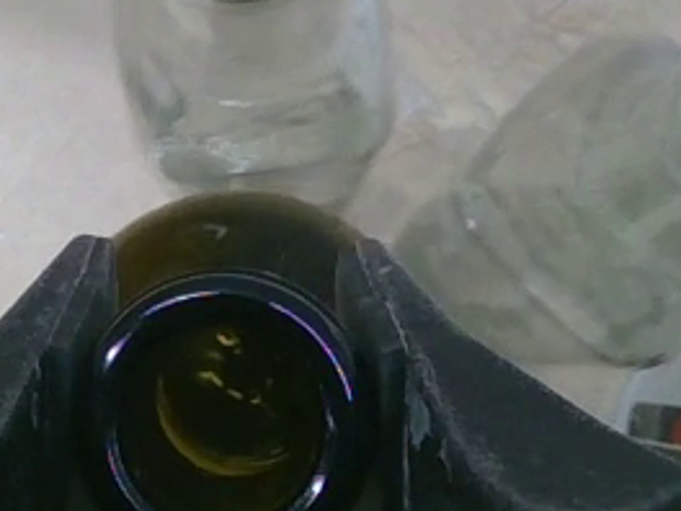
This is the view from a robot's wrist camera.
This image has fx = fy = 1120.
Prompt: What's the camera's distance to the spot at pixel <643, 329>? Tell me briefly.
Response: It's roughly 8.6 in from the lens.

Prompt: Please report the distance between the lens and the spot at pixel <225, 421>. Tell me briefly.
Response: The spot at pixel <225, 421> sits about 4.9 in away.

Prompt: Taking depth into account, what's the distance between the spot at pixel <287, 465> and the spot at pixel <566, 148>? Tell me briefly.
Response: Around 3.9 in, point to point.

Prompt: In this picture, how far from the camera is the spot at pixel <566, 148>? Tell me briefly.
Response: About 7.8 in.

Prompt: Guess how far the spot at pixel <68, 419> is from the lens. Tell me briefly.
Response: It's 4.3 in away.

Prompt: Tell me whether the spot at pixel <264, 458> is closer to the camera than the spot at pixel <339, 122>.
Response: yes

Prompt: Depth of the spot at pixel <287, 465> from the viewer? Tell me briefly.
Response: About 4.8 in from the camera.

